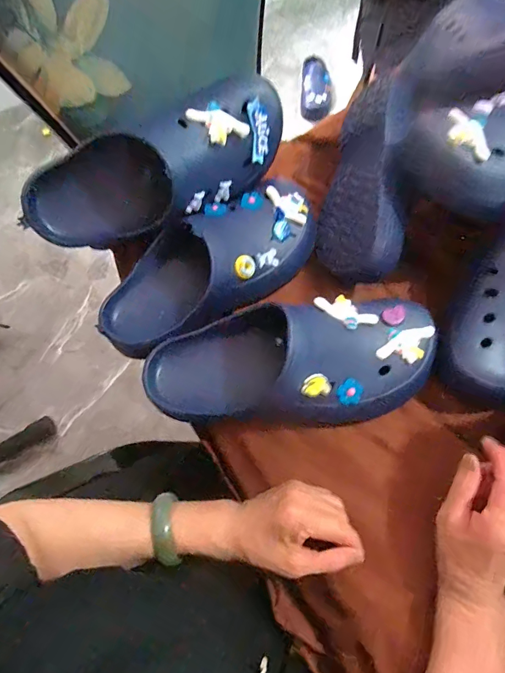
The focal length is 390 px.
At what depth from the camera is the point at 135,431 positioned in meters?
0.981

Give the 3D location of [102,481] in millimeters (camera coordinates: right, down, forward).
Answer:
(-227, 219, 588)

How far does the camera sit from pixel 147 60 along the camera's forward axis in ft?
1.489

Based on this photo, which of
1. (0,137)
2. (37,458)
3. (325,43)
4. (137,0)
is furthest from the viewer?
(325,43)

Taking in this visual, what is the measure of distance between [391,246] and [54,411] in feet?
3.124

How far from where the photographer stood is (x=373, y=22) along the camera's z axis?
73.1 cm

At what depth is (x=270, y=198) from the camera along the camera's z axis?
18.07 inches

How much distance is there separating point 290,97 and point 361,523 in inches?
59.68

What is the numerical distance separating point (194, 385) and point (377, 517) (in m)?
0.227

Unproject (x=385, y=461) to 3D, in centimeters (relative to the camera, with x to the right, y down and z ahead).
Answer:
(13.5, 12.6, 39.4)

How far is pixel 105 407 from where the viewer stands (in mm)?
1034

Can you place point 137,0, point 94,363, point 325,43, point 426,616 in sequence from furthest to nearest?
point 325,43 → point 94,363 → point 137,0 → point 426,616

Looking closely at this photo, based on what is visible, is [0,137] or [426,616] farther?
[0,137]

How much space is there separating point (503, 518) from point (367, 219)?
301 millimetres

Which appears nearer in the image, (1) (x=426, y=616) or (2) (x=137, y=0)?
(1) (x=426, y=616)

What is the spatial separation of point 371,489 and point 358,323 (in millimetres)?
166

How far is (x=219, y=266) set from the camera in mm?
401

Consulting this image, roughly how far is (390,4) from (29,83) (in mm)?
636

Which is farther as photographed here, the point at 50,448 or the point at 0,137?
the point at 0,137

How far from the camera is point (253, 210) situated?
45.0 centimetres

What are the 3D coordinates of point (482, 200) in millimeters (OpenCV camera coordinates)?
(223, -132, 377)

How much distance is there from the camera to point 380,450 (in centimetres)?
40.0

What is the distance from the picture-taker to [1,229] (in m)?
1.217
